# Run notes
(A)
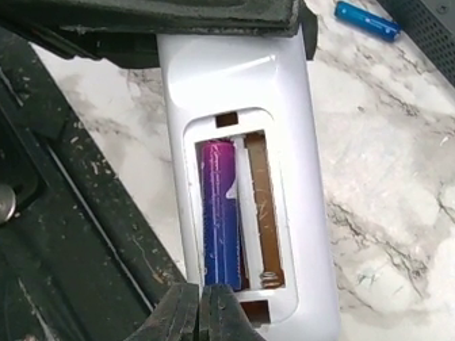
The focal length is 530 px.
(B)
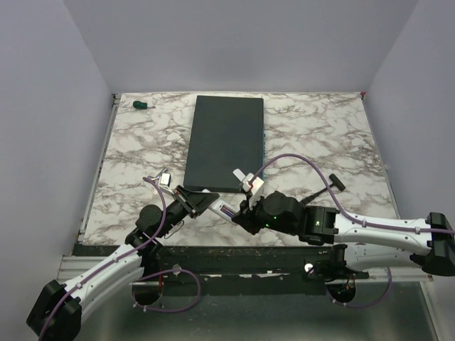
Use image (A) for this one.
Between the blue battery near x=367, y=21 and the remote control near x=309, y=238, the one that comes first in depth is the remote control.
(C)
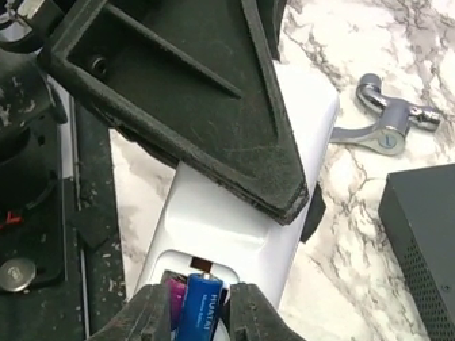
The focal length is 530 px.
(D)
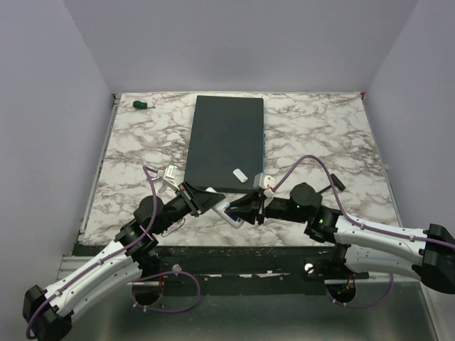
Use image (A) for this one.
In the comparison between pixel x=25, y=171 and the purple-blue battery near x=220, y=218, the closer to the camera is the purple-blue battery near x=220, y=218.
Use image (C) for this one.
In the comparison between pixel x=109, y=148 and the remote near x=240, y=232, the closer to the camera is the remote near x=240, y=232.
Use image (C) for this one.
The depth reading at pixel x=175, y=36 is 16.9 centimeters.
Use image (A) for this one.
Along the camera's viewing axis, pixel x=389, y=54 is 33.9 centimeters out.
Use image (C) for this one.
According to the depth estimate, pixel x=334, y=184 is 44.9 centimeters from the camera.
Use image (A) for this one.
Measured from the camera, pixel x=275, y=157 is 15.2 centimeters away.
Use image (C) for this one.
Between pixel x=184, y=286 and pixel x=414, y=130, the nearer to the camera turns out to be pixel x=184, y=286.
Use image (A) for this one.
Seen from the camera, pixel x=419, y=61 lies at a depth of 33.3 centimeters.
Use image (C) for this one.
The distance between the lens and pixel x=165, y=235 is 16.1 centimeters.
